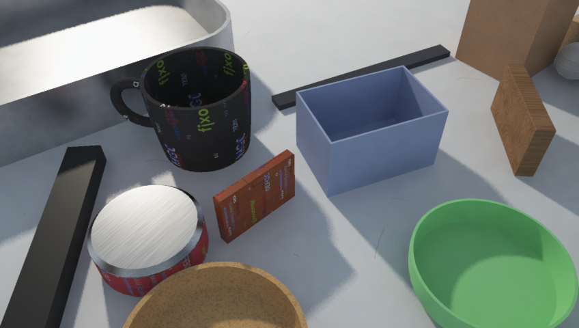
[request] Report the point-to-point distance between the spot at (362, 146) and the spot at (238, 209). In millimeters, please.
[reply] 111
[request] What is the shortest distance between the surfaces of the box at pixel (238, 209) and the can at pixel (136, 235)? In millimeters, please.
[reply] 9
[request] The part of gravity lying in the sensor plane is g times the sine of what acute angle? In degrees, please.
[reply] 45
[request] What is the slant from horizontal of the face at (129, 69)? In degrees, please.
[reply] 90
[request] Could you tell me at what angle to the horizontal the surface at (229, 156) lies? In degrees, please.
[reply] 83
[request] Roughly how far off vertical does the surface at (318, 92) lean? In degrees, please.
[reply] 0
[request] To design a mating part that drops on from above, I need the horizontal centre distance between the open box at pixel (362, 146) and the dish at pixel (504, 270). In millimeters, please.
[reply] 154
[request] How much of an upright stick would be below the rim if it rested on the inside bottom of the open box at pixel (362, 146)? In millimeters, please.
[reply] 61
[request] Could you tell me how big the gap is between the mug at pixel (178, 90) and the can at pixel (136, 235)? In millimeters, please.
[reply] 42
